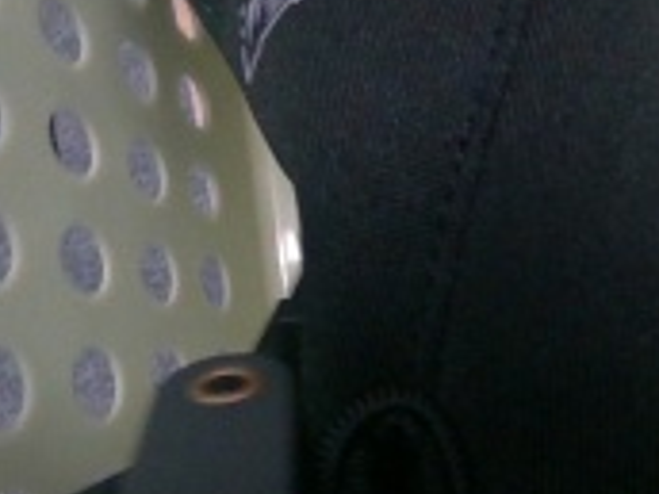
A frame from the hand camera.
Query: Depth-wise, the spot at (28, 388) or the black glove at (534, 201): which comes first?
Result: the black glove at (534, 201)
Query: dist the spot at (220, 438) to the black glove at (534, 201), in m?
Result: 0.033 m
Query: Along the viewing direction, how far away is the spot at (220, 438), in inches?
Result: 2.8 in
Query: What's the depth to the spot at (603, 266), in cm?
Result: 6.7 cm
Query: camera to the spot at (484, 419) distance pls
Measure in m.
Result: 0.067 m
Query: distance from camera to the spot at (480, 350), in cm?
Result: 6.8 cm
